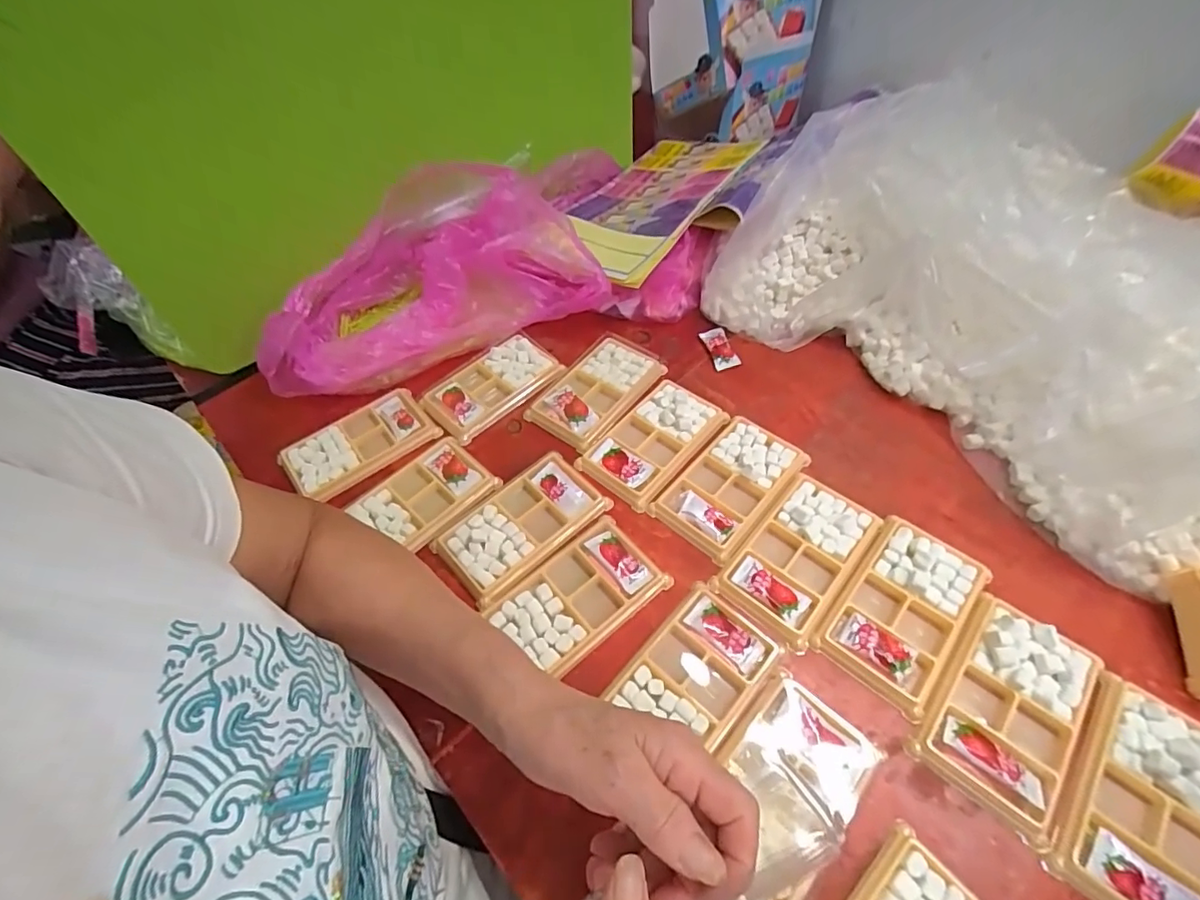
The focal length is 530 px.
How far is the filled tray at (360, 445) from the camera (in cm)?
51.5
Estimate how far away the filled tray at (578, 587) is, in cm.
41.4
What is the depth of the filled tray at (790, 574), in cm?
41.9
